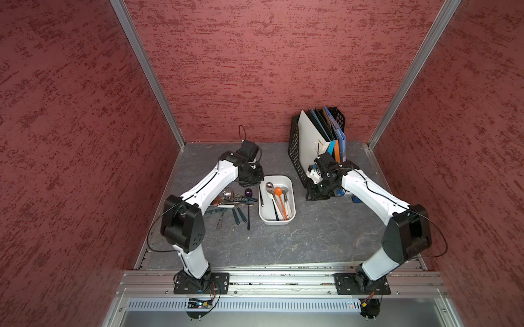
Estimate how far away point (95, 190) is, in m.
0.64
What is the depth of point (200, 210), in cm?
45.9
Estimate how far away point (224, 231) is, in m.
0.88
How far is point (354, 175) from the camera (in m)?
0.59
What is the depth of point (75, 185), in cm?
57.4
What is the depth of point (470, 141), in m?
0.66
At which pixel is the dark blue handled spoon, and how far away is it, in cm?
(269, 185), 101.4 cm
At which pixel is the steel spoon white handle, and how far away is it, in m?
(284, 189), 1.010 m
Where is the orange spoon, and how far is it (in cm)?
(278, 191), 99.6 cm
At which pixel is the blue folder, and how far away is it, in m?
(342, 138), 0.846 m
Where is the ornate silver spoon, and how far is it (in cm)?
(219, 226), 89.7 cm
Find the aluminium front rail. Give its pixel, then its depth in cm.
(140, 282), 76.7 cm
